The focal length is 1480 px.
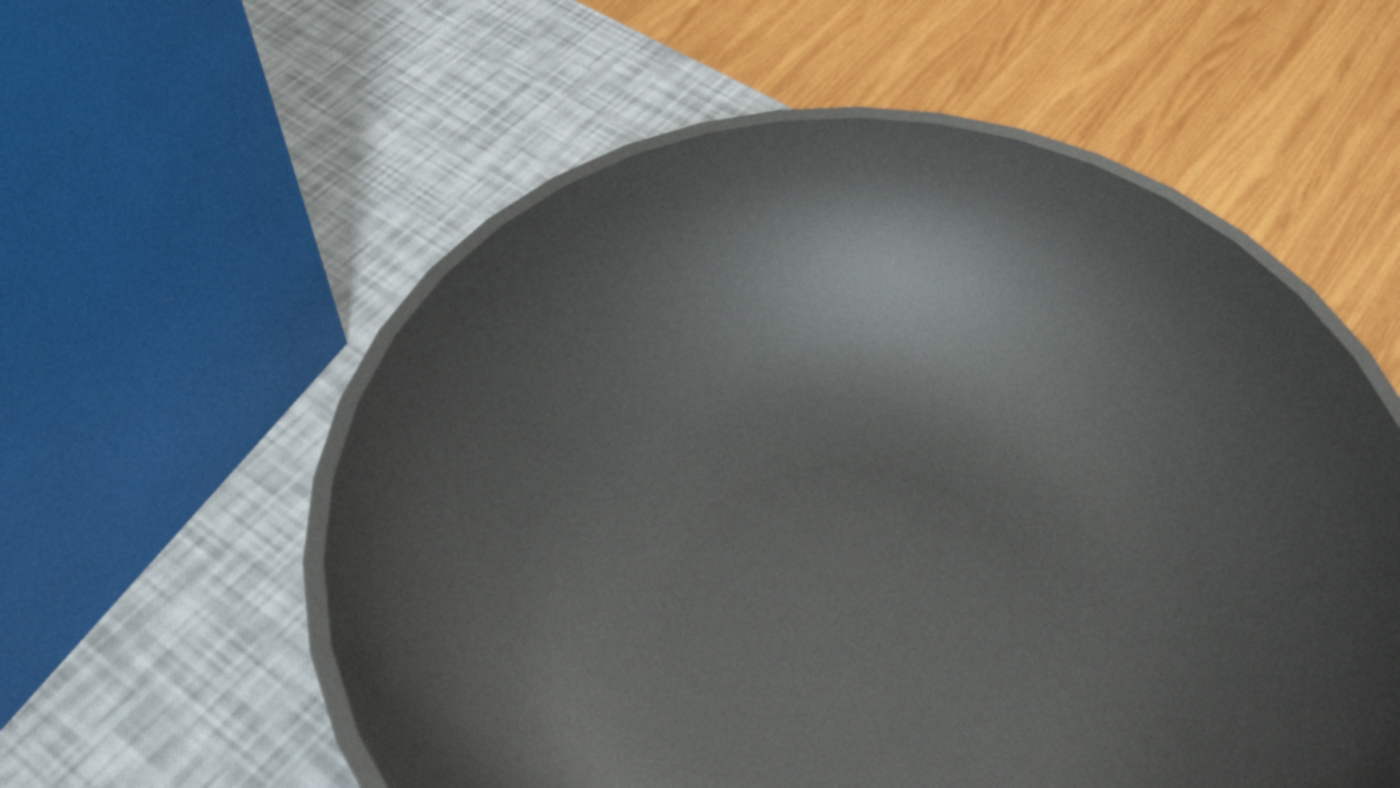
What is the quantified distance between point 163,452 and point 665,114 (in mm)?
139

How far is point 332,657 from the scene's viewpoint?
20.5 centimetres

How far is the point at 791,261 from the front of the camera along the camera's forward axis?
28.2 cm

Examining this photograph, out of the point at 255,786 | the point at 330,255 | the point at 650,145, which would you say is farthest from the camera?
the point at 330,255

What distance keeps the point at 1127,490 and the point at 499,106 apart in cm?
16.7

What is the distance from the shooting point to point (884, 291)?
28.3 cm

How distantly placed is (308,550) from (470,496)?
4.1 centimetres

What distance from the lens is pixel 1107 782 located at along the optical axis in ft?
0.772

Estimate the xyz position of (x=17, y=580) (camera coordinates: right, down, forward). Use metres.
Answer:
(-0.109, 0.030, 0.237)

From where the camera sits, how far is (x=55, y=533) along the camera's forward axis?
24.0cm

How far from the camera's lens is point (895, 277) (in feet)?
0.927

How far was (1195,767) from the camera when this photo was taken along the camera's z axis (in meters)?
0.230

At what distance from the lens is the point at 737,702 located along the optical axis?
24.6 cm

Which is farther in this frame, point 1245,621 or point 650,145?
point 650,145

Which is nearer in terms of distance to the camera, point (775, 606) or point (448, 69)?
point (775, 606)

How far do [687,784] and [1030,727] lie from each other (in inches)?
2.25

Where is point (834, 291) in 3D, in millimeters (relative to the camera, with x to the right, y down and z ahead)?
(26, -20, 283)

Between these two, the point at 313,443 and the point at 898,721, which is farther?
the point at 313,443

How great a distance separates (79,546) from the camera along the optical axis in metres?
0.247

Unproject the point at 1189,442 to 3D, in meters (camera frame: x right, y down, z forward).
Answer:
(0.086, 0.009, 0.260)

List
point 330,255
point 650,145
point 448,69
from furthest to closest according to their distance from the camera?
point 448,69
point 330,255
point 650,145

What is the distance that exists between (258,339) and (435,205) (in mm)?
64

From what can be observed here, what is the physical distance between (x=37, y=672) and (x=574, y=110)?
0.544 ft
